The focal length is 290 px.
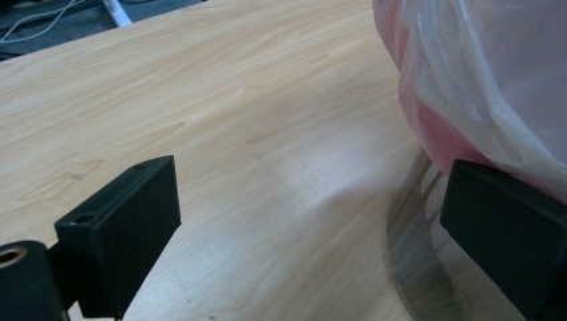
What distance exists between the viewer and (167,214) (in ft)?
0.269

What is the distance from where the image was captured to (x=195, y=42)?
0.336 metres

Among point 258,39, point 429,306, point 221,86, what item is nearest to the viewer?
point 429,306

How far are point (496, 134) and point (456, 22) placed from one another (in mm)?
35

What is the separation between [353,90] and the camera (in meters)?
0.289

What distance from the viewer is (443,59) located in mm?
89

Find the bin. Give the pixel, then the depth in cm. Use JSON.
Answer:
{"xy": [415, 266], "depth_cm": 18.8}

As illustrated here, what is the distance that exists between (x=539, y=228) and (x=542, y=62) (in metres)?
0.046

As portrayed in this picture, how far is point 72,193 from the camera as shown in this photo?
0.217 metres

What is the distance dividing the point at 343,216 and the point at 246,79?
0.171 metres

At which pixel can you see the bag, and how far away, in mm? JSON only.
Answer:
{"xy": [482, 80], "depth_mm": 80}

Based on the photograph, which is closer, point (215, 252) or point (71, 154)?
point (215, 252)

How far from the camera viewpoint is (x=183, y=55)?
1.050 feet

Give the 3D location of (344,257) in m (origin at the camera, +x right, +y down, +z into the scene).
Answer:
(0.041, 0.065, 0.191)

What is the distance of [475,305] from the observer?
0.571 feet

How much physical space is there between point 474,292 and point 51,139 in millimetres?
340

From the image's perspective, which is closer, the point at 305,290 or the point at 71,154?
the point at 305,290

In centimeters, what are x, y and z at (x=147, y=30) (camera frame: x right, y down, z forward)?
(-16.4, -15.9, 35.1)

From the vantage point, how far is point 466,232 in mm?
86
